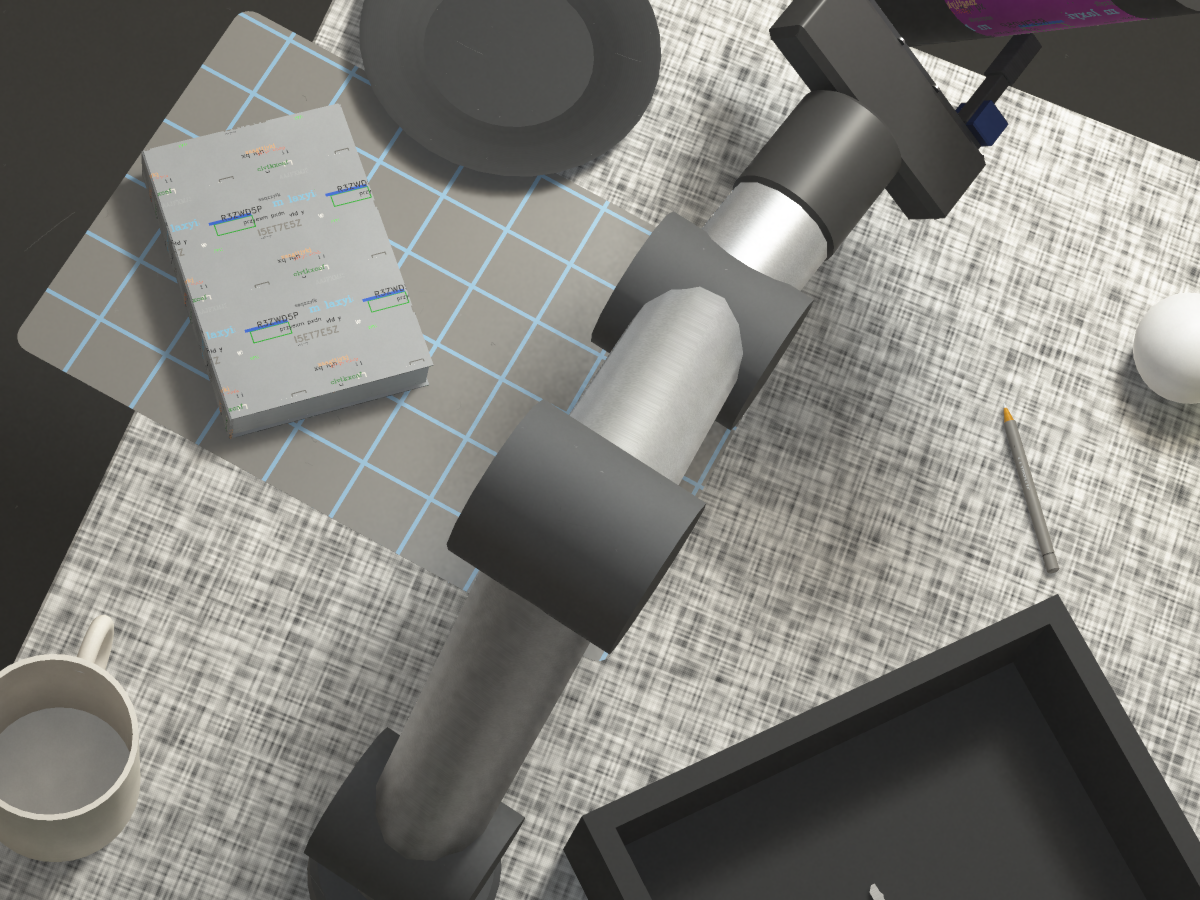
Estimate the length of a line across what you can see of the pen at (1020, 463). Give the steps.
Physical size ≈ 10.8 cm
Endpoints: (1003, 403), (1053, 572)
Size in the image = sqrt((1053 - 1003)^2 + (572 - 403)^2) = 176 px
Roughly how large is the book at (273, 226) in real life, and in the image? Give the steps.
Physical size ≈ 17.9 cm
Endpoints: (241, 127), (333, 410)
Size in the image = sqrt((333 - 241)^2 + (410 - 127)^2) = 298 px
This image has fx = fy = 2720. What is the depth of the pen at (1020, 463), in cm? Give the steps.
Distance = focal length * physical size / size in the image = 2720 * 10.8 / 176 = 166.9 cm
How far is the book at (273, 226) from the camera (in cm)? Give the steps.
Distance = focal length * physical size / size in the image = 2720 * 17.9 / 298 = 163.4 cm
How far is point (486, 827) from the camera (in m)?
1.356
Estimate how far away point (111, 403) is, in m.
2.278
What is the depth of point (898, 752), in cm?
154.2
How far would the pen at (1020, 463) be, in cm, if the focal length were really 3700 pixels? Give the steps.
Distance = focal length * physical size / size in the image = 3700 * 10.8 / 176 = 227.0 cm
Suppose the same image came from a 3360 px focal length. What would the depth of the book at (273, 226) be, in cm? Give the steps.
Distance = focal length * physical size / size in the image = 3360 * 17.9 / 298 = 201.8 cm
